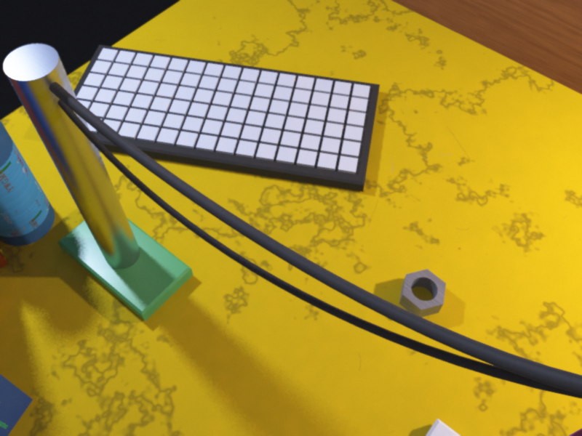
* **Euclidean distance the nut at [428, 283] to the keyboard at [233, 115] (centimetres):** 24.2
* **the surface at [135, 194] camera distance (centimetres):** 52.7
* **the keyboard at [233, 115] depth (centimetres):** 55.8
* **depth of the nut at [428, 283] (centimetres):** 47.0
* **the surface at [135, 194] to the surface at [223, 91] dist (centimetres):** 13.8
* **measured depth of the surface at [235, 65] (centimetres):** 60.1
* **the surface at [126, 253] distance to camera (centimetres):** 45.4
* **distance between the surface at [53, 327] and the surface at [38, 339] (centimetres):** 1.4
